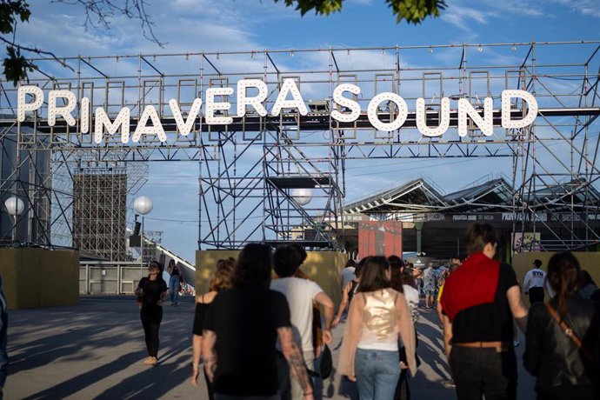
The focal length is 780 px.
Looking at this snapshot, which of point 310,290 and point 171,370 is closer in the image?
point 310,290

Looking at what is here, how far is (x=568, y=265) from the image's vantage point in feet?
17.4

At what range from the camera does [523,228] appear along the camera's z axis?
23.8m

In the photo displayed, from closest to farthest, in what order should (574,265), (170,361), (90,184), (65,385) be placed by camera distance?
(574,265) < (65,385) < (170,361) < (90,184)

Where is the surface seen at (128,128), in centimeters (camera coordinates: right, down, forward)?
(-529, -221, 2400)

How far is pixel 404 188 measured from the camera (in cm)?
4909

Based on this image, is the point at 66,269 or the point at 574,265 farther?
the point at 66,269

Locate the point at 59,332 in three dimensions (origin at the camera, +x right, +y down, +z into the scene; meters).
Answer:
(-5.06, 2.79, 16.41)

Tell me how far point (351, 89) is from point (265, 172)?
367 cm

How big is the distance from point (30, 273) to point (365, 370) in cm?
1979

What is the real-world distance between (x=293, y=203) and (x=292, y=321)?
18695 mm

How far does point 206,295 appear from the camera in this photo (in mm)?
7617

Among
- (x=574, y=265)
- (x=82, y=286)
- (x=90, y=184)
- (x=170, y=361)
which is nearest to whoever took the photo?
(x=574, y=265)

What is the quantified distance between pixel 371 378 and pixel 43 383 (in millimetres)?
5739

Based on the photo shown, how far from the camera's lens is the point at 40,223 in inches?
981

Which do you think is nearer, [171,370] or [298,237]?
[171,370]

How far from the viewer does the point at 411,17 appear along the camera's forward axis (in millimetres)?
6883

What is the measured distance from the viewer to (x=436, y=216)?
46875mm

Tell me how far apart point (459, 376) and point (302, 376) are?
1295 millimetres

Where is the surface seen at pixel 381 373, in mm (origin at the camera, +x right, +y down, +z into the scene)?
(639, 1363, 6129)

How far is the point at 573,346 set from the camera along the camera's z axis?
5.07 meters

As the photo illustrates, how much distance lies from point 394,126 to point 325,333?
1659 centimetres

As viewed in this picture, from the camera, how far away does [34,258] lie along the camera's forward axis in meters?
24.0
